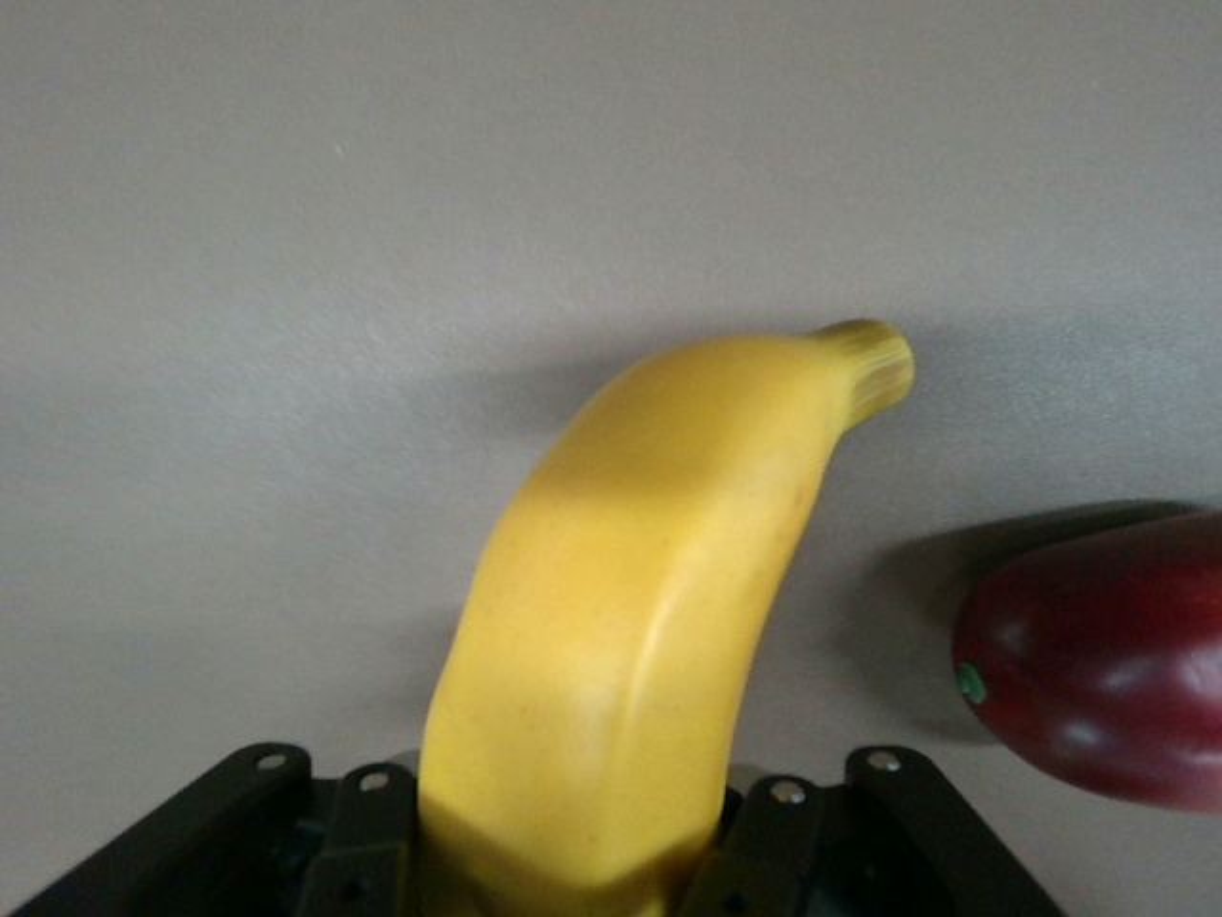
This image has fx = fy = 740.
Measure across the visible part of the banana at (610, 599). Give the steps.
Physical span ≈ 4.2 cm
Edge pixels: (488, 546), (748, 660)
Span in the image = √((748 − 488)² + (660 − 546)²) = 284 px
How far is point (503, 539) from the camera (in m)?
0.112
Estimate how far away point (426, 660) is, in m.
0.210
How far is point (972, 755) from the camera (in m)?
0.210
